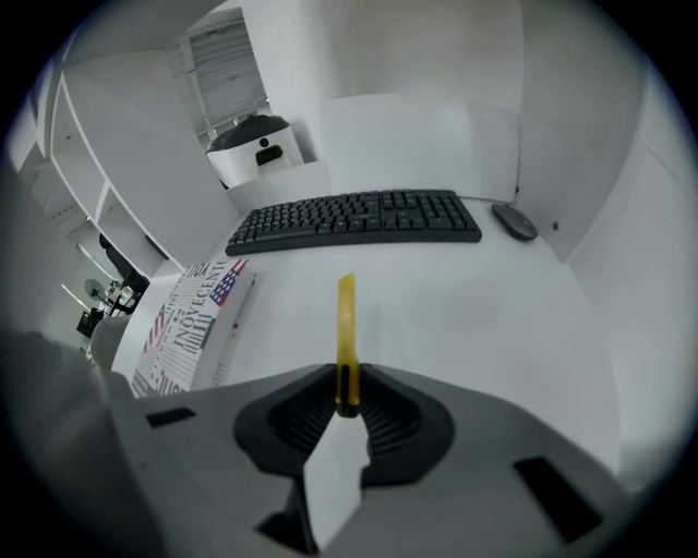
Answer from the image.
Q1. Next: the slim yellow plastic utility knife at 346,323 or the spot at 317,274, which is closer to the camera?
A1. slim yellow plastic utility knife at 346,323

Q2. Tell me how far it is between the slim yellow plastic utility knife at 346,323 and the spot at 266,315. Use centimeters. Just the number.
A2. 12.2

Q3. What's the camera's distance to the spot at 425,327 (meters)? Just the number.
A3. 0.148

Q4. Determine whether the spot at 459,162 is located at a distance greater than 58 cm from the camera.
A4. No.

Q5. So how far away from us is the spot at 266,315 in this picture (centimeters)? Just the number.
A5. 18.7

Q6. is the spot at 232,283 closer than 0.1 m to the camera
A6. No.

